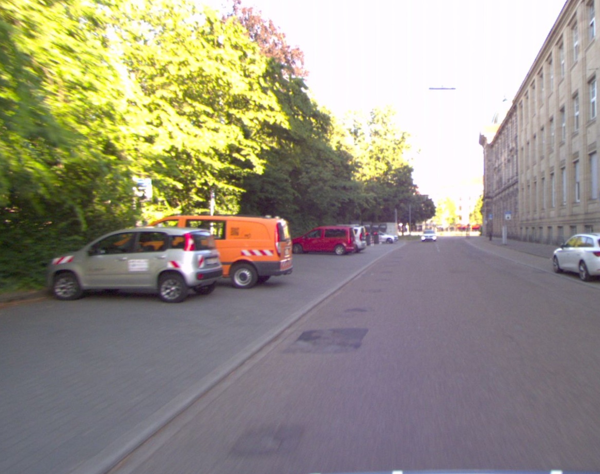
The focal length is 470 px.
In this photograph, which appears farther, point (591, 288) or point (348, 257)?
point (348, 257)

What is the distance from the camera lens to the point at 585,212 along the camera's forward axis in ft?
81.0

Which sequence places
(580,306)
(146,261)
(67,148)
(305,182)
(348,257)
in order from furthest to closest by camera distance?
(305,182) > (348,257) > (146,261) > (580,306) > (67,148)

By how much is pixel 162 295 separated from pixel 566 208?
91.0 ft

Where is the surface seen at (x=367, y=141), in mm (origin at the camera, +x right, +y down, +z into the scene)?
(11505, -15398, 74858)

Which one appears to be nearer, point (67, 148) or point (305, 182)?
point (67, 148)

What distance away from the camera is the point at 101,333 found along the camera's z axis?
8.34 m

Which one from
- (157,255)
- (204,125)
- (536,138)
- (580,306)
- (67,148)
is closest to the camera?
(67,148)

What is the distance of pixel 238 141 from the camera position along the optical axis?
19898 mm

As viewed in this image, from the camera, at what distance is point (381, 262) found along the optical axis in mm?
24207

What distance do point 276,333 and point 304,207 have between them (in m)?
29.3

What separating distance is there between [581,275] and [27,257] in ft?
47.4

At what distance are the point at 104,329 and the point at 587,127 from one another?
87.7 ft

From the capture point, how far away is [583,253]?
12603 millimetres

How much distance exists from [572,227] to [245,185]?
20666mm

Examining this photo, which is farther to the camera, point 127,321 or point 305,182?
point 305,182

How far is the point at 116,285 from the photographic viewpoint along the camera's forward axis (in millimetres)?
10806

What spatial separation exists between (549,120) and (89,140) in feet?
110

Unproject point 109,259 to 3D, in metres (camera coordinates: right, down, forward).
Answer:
(-3.82, 0.48, 10.97)

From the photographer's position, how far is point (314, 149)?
2110 centimetres

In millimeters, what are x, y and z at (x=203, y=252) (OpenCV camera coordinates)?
(-1893, 334, 10695)

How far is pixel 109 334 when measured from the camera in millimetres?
8234

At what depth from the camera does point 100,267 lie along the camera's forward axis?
35.6 feet
